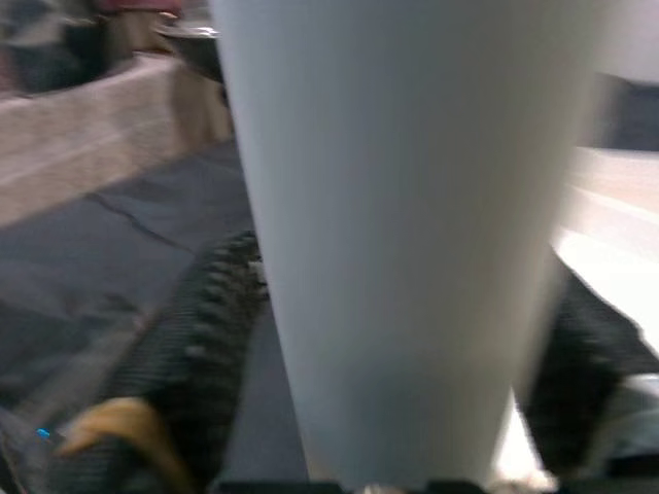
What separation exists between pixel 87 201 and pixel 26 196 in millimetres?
397

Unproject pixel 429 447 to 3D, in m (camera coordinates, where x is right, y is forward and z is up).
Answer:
(0.016, 0.068, -0.034)

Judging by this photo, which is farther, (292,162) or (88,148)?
(88,148)

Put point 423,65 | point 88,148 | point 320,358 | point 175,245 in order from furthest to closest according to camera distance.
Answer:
point 88,148 → point 175,245 → point 320,358 → point 423,65

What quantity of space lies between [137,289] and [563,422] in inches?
12.55

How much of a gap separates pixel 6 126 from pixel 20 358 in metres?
0.590

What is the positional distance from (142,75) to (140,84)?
0.062ft

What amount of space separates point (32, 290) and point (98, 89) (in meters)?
0.593

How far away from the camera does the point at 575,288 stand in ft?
0.217

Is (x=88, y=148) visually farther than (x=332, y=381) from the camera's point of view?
Yes

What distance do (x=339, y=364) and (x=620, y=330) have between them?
1.63 inches

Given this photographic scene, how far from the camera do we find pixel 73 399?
0.246 metres

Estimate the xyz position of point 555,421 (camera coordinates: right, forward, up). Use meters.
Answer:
(0.035, 0.064, -0.028)

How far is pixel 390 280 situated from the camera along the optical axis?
0.189 feet

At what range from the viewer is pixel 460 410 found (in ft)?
0.207

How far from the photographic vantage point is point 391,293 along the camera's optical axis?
5.8cm

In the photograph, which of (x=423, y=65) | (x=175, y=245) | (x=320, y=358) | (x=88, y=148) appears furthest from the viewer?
(x=88, y=148)

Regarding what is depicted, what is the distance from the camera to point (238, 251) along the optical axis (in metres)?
0.079

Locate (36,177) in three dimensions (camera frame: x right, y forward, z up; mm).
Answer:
(-521, 732, 114)

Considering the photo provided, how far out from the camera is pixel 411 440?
6.7cm

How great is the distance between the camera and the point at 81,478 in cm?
5.3

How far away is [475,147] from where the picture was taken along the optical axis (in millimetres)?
47

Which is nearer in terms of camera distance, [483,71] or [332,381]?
[483,71]
